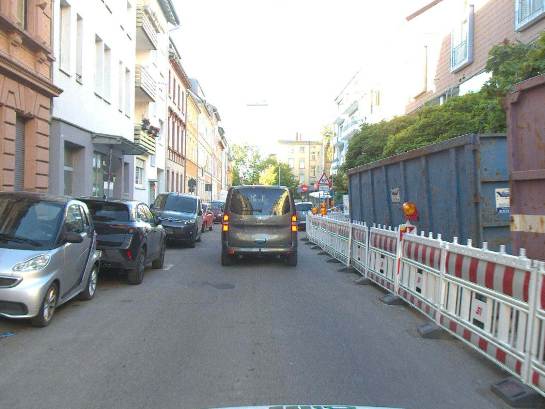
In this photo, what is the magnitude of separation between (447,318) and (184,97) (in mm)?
41575

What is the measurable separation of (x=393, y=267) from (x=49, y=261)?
541cm

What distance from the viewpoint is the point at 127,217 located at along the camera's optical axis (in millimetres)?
10237

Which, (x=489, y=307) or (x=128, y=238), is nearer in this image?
(x=489, y=307)

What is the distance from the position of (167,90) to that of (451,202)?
102ft

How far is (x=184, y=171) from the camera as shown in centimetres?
4645

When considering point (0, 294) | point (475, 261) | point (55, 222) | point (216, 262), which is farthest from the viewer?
point (216, 262)

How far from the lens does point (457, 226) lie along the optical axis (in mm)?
7561

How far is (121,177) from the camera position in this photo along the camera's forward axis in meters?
22.5

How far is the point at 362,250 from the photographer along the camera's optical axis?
38.8 feet

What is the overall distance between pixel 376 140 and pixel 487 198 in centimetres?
1677

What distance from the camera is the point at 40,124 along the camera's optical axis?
14029 mm

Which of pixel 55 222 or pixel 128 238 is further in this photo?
pixel 128 238

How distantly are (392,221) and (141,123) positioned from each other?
22822 millimetres

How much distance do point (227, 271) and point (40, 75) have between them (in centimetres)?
680

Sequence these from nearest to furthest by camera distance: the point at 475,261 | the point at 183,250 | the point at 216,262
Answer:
the point at 475,261
the point at 216,262
the point at 183,250

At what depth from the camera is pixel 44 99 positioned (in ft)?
46.8

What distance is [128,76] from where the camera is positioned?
25.4 m

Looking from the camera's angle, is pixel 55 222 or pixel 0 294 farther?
pixel 55 222

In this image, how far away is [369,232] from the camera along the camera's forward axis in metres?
11.1

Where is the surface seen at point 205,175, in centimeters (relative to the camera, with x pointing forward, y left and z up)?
(6657, 813, 341)

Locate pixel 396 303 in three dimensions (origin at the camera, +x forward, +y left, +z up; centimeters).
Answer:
(860, -195, -148)

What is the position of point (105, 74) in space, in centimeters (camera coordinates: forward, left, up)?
(2176, 656, 487)
